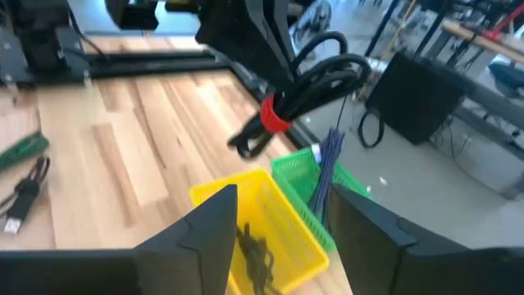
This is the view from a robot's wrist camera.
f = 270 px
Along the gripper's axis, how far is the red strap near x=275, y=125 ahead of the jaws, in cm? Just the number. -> 10.9
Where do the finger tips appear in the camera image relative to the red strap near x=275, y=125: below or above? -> below
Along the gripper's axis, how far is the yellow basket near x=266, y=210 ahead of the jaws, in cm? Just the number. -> 22.9
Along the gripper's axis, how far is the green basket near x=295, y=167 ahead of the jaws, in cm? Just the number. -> 30.2
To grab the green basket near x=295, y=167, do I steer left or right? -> right
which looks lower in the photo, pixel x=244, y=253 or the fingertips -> pixel x=244, y=253
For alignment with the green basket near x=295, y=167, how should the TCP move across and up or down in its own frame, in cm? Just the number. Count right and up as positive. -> [4.8, -12.6]
